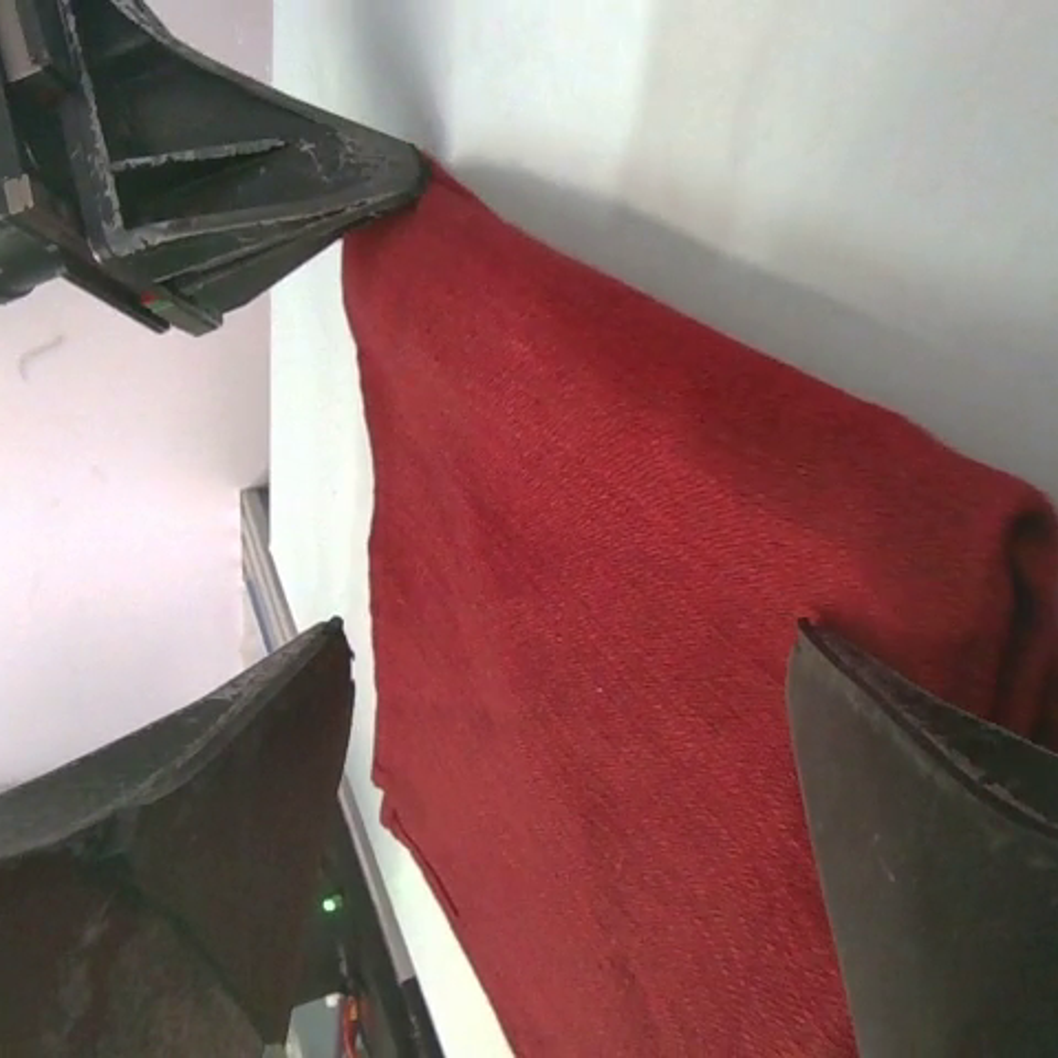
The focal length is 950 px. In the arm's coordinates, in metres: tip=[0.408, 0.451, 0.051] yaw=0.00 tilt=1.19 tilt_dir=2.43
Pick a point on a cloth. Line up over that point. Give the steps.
Cloth: at (646, 497)
Going straight down, the gripper lands at: (720, 610)
Error right in the image ≈ -0.020 m
Error up in the image ≈ 0.016 m
Image right, in the arm's axes = (cos(yaw), sin(yaw)) = (cos(0.00), sin(0.00)) = (1.000, 0.000)
Image up, in the arm's axes = (-sin(yaw), cos(yaw)) = (0.000, 1.000)
Move = error right × image right + error up × image up = -0.020 × (1.000, 0.000) + 0.016 × (0.000, 1.000) = (-0.020, 0.016) m
Goal = tip + move = (0.408, 0.451) + (-0.020, 0.016) = (0.388, 0.467) m
Length of the move = √((-0.020)² + 0.016²) = 0.026 m
Lined up to begin with (within 0.02 m)? 0.026 ≥ 0.02, so no
